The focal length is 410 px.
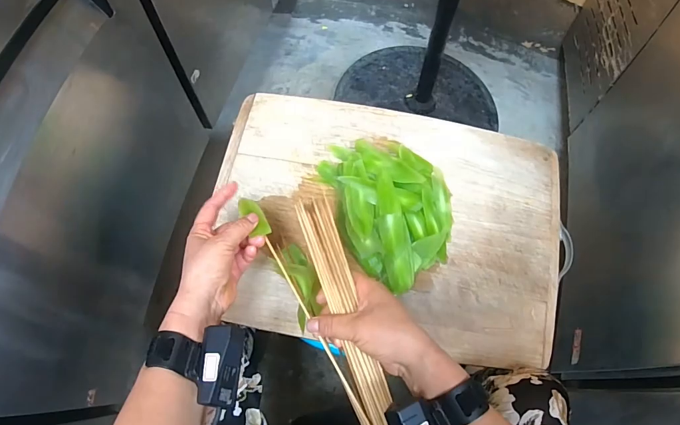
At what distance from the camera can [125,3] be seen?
41.6 centimetres

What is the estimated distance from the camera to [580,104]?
0.890 metres

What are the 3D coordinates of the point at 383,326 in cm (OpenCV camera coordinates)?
(3.8, 9.9, 34.5)

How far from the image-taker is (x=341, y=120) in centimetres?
59.3

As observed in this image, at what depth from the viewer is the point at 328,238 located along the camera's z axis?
40.7 centimetres

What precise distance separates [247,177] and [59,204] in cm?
25.9

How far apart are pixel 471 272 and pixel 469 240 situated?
0.145 feet

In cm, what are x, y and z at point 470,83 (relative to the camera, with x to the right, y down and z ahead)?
(35.8, -36.4, 106.2)

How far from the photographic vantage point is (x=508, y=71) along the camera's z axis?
3.783 ft

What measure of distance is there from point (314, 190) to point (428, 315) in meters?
0.222

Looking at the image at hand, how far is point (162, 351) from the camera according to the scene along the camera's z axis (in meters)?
0.314

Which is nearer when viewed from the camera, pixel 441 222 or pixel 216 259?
pixel 216 259

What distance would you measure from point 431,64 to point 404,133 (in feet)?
1.191

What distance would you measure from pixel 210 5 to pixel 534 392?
764 mm

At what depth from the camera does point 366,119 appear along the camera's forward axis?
59.4 centimetres

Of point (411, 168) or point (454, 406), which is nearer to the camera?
point (454, 406)

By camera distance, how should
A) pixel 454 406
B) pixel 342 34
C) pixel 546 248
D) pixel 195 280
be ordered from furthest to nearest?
1. pixel 342 34
2. pixel 546 248
3. pixel 195 280
4. pixel 454 406

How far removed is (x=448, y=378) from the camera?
0.326m

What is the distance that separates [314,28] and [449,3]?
574 millimetres

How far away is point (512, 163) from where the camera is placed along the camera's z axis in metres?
0.569

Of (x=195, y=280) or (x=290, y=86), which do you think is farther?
(x=290, y=86)

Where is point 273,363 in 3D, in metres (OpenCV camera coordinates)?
(-0.138, 0.311, 0.799)

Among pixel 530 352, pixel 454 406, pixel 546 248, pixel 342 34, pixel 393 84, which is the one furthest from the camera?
pixel 342 34
